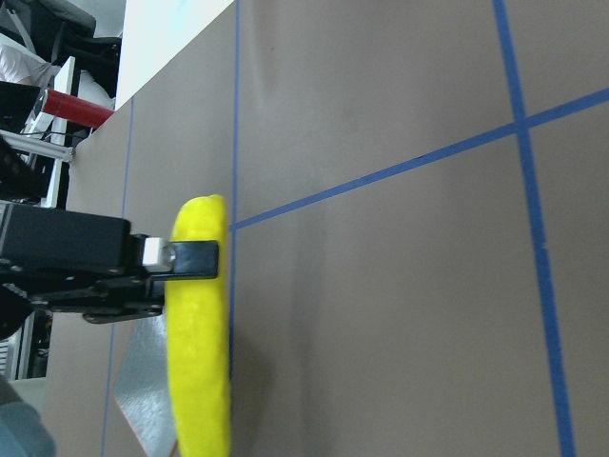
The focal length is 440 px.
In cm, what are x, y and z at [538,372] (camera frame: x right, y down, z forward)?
(17.4, 10.9, 32.7)

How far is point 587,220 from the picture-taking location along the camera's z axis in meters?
0.319

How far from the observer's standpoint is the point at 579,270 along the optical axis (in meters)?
0.318

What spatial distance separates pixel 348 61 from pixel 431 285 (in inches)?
11.23

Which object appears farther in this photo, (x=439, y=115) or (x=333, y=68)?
(x=333, y=68)

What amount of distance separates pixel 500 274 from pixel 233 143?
1.470 feet

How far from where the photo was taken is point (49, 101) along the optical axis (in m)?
1.125

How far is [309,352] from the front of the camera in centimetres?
49.4

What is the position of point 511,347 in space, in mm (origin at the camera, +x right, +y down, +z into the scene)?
(162, 94, 343)

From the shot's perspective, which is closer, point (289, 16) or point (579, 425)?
point (579, 425)

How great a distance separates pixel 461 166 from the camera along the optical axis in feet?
1.303

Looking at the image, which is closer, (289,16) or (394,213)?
(394,213)

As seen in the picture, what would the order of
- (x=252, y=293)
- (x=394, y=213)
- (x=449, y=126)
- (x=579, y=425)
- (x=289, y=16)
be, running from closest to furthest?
(x=579, y=425) → (x=449, y=126) → (x=394, y=213) → (x=252, y=293) → (x=289, y=16)

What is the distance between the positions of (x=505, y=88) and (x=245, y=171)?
0.371 m

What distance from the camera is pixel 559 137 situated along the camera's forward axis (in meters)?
0.343

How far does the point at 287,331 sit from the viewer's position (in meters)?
0.524

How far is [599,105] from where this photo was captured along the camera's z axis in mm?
325

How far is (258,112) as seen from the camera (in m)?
0.640

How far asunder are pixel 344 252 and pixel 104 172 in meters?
0.807

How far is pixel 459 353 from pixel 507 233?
0.356 feet

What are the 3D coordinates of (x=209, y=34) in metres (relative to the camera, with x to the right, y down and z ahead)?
(-0.170, -0.345, 0.788)

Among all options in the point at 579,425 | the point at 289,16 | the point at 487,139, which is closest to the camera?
the point at 579,425

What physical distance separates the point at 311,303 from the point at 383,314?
10.0cm
